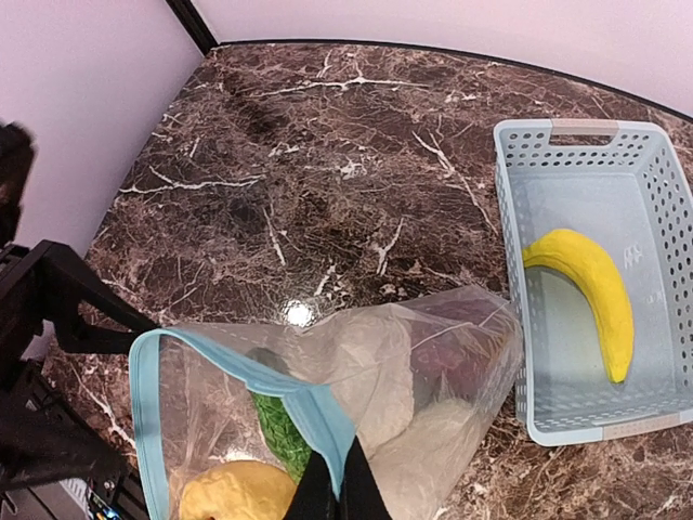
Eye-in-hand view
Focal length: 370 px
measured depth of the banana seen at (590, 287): 28 centimeters
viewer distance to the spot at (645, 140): 29 centimeters
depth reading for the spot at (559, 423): 26 centimeters
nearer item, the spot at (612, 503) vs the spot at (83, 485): the spot at (612, 503)
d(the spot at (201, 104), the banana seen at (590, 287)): 62 centimeters
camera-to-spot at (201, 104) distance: 58 centimeters
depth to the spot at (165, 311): 45 centimeters
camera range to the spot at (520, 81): 43 centimeters
